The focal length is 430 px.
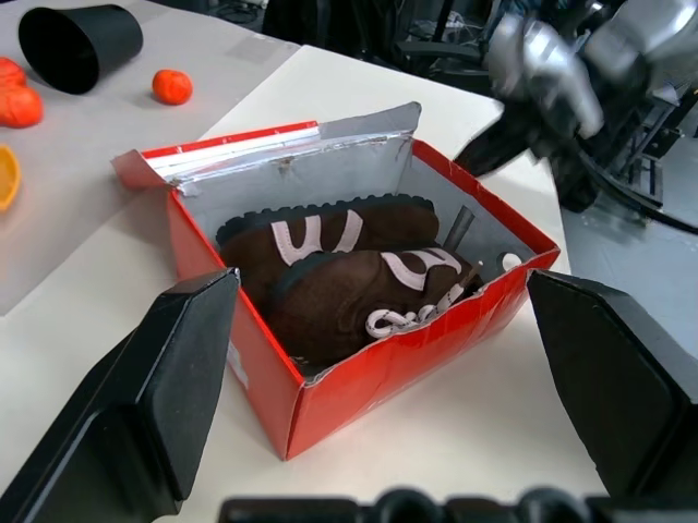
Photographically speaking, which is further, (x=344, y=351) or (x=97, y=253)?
(x=97, y=253)

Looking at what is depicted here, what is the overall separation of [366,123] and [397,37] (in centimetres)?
98.4

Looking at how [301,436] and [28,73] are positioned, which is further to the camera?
[28,73]

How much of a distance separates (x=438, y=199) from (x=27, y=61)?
17.22 inches

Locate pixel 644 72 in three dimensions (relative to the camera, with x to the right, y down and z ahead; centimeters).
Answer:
(20.8, -13.4, 29.6)

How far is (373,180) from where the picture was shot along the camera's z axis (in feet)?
1.11

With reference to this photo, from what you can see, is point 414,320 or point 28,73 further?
point 28,73

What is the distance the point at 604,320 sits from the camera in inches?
2.86

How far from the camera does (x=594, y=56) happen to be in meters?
0.29

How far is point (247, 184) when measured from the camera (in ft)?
0.89

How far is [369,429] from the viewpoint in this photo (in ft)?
0.81

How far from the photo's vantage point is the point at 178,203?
0.771 ft

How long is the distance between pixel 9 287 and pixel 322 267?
0.681ft

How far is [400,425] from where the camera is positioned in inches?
9.96

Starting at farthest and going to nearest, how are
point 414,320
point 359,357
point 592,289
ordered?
point 414,320
point 359,357
point 592,289

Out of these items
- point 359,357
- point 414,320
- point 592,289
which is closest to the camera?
point 592,289

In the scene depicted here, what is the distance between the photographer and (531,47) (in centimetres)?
26.2

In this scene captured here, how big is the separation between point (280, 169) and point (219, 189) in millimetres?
44

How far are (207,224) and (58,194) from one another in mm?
159

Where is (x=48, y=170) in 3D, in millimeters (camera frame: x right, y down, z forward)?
(-249, -76, 352)

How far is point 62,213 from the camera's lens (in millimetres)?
322

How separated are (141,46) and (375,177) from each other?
0.37 m

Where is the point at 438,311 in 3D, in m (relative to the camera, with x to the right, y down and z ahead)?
(0.053, 0.029, 0.250)
